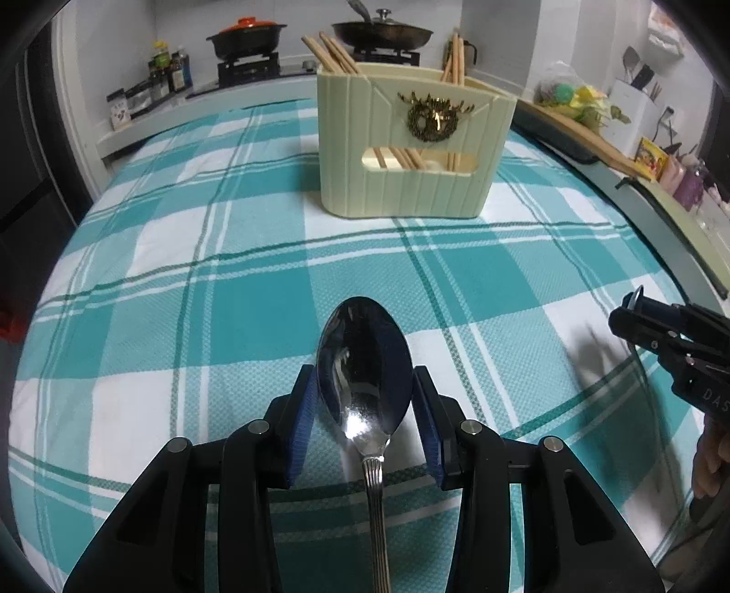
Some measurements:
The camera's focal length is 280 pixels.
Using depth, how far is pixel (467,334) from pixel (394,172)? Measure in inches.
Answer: 5
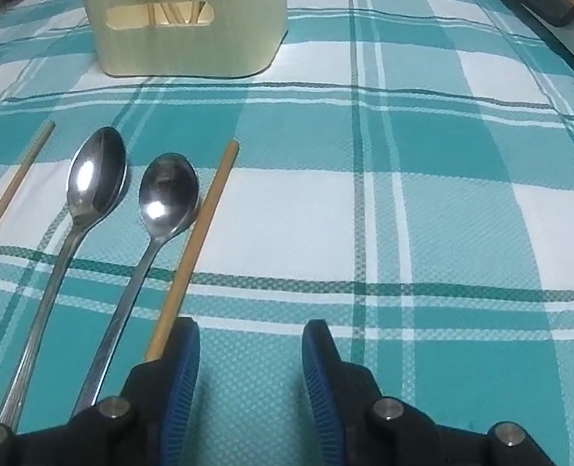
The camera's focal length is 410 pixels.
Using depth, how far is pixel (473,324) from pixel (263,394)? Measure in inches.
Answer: 4
